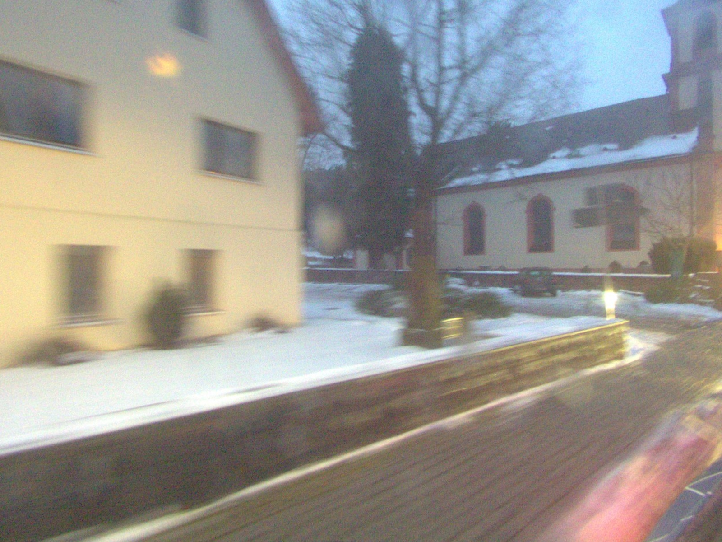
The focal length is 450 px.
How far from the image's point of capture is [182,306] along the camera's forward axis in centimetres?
793

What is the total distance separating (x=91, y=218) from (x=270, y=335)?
3947mm

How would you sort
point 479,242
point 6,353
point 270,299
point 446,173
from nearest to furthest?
point 6,353 < point 270,299 < point 446,173 < point 479,242

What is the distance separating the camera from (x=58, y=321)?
6.93 meters

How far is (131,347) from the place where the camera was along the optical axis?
303 inches

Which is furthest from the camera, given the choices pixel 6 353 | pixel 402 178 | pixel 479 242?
pixel 479 242

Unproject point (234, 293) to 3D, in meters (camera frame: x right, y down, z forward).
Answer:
(-2.74, 0.47, 9.62)

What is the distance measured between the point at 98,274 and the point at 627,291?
2319cm

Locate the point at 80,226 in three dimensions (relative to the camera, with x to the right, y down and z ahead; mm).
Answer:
(-4635, -706, 7194)

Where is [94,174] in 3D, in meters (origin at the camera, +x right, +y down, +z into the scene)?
(-4.54, -1.59, 7.41)

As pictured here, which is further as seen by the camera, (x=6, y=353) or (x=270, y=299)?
(x=270, y=299)

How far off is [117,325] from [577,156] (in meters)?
35.2

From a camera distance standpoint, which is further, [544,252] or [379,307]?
[544,252]

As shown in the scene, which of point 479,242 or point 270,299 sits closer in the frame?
point 270,299

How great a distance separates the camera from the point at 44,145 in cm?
679

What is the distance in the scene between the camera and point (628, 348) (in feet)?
24.0

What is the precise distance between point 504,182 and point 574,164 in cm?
528

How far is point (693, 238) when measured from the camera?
23955mm

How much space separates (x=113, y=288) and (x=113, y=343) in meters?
0.90

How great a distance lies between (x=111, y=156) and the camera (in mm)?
7608

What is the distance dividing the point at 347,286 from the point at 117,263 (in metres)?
24.0

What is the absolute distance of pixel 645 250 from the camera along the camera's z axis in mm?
31168

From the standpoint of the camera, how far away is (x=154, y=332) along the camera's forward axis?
782 centimetres
